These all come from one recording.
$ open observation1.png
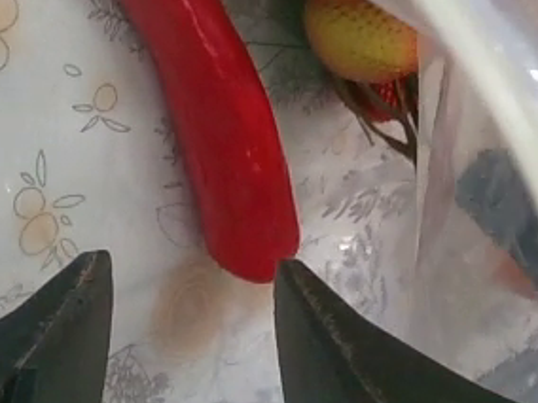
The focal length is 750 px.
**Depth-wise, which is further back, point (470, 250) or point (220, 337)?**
point (220, 337)

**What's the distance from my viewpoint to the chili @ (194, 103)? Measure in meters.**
0.209 meters

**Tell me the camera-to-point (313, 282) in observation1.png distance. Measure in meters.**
0.128 meters

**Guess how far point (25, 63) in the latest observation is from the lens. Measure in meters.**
0.181 meters

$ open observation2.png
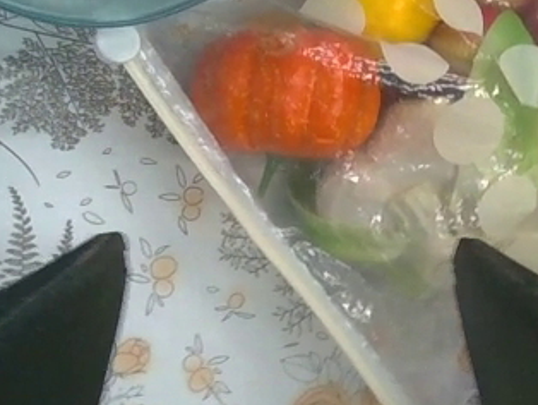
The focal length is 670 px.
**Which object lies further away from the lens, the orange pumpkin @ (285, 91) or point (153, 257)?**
point (153, 257)

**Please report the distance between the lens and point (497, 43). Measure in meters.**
0.277 meters

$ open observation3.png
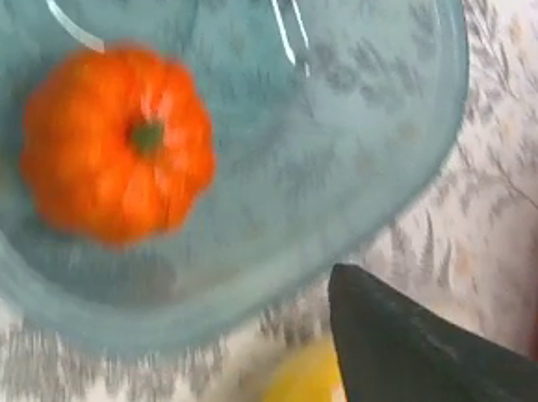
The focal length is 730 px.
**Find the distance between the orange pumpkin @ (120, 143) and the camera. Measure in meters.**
0.266 meters

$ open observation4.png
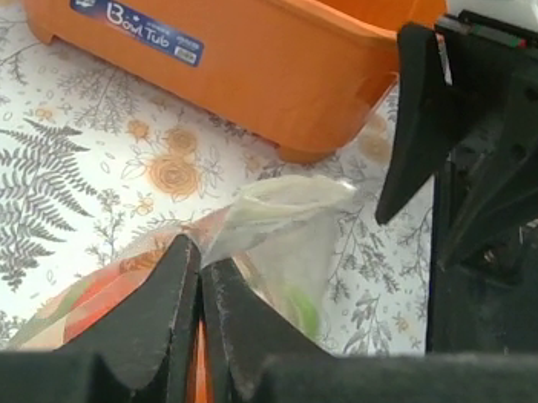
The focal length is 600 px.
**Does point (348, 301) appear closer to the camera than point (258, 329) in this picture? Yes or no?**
no

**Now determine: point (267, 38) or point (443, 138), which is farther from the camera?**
point (267, 38)

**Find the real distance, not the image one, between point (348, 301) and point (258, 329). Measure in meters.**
0.406 meters

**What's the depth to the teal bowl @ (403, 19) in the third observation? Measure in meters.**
0.443 meters

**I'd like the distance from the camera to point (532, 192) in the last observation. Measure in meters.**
0.344 meters

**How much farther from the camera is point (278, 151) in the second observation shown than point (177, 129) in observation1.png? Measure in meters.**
0.046 meters

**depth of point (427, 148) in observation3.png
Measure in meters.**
0.458 meters

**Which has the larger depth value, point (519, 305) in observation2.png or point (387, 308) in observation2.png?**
point (387, 308) in observation2.png

